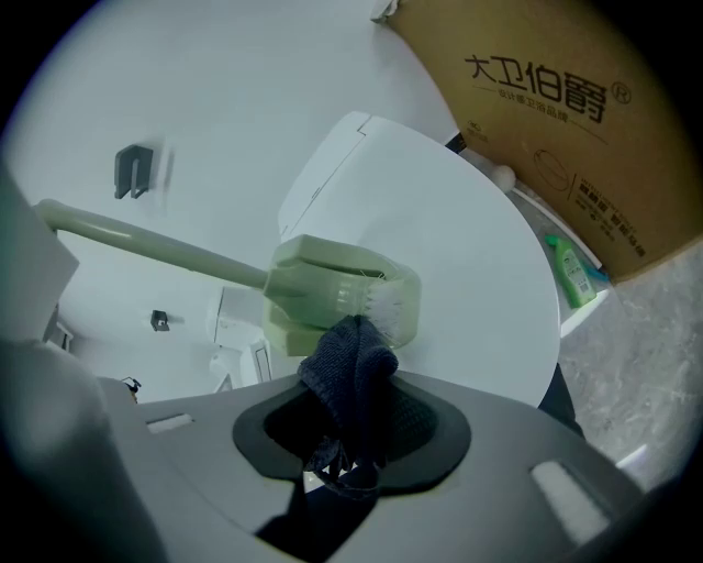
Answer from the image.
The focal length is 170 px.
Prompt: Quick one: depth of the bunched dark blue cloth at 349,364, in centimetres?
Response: 8.8 centimetres

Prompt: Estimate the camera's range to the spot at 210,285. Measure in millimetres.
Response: 847 millimetres

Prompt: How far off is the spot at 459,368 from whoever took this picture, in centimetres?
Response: 12.7 centimetres

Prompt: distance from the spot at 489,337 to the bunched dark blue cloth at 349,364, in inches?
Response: 4.8 inches

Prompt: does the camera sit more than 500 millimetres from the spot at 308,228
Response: nope

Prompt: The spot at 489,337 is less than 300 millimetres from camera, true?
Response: yep

